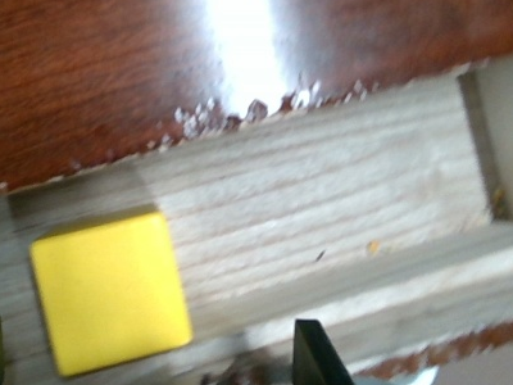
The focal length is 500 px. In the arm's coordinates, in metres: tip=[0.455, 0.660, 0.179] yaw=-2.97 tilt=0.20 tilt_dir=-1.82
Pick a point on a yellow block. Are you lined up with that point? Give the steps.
Yellow block: pixel (108, 290)
Going straight down, the gripper lands at: (151, 317)
Gap right in the image ≈ -0.015 m
Gap up in the image ≈ 0.011 m
Image right, in the arm's axes = (cos(yaw), sin(yaw)) = (cos(-2.97), sin(-2.97)) = (-0.985, -0.171)
Image up, in the arm's axes = (-sin(yaw), cos(yaw)) = (0.171, -0.985)
Move = gap right * image right + gap up * image up = -0.015 * (-0.985, -0.171) + 0.011 * (0.171, -0.985) = (0.017, -0.008) m
New position = tip + move = (0.455, 0.660) + (0.017, -0.008) = (0.472, 0.652) m
Length of the move = sqrt(0.017^2 + (-0.008)^2) = 0.019 m
Lined up (within 0.02 m)? 0.019 < 0.02, so yes
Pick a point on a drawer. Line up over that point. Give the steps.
Drawer: pixel (349, 188)
Going straight down, the gripper lands at: (151, 317)
Gap right in the image ≈ 0.098 m
Gap up in the image ≈ 0.046 m
Image right, in the arm's axes = (cos(yaw), sin(yaw)) = (cos(-2.97), sin(-2.97)) = (-0.985, -0.171)
Image up, in the arm's axes = (-sin(yaw), cos(yaw)) = (0.171, -0.985)
Move = gap right * image right + gap up * image up = 0.098 * (-0.985, -0.171) + 0.046 * (0.171, -0.985) = (-0.089, -0.062) m
New position = tip + move = (0.455, 0.660) + (-0.089, -0.062) = (0.366, 0.598) m
Length of the move = sqrt((-0.089)^2 + (-0.062)^2) = 0.108 m
Lined up before moving (within 0.02 m)? 0.108 >= 0.02, so no
